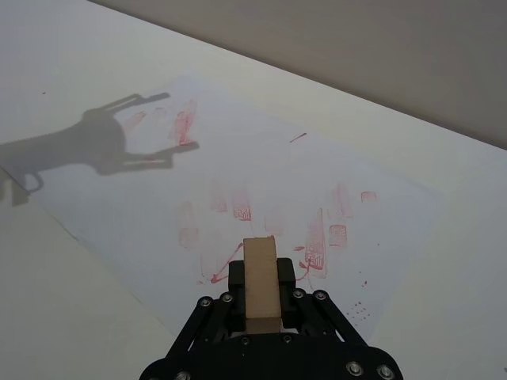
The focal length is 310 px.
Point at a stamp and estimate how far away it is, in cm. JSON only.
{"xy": [261, 280], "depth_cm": 15.6}
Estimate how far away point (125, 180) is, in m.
0.253
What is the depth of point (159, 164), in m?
0.264
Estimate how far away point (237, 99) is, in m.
0.325
